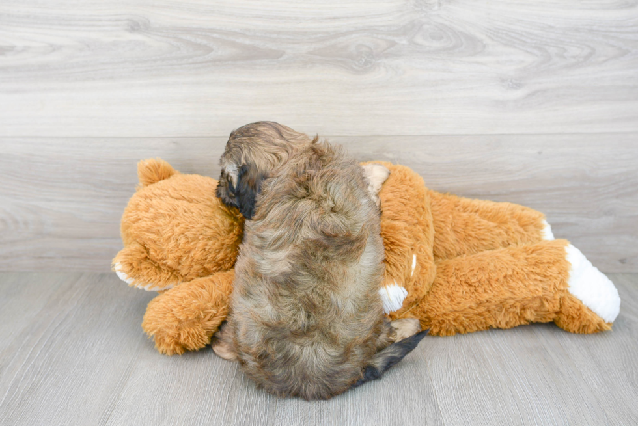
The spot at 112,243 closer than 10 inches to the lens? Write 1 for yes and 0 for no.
0
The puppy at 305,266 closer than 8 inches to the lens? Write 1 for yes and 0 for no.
0
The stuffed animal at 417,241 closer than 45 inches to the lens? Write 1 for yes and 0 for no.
1
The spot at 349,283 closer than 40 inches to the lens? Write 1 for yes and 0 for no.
1
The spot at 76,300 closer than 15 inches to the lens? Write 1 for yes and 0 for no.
0
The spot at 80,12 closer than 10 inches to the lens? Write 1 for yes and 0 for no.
0
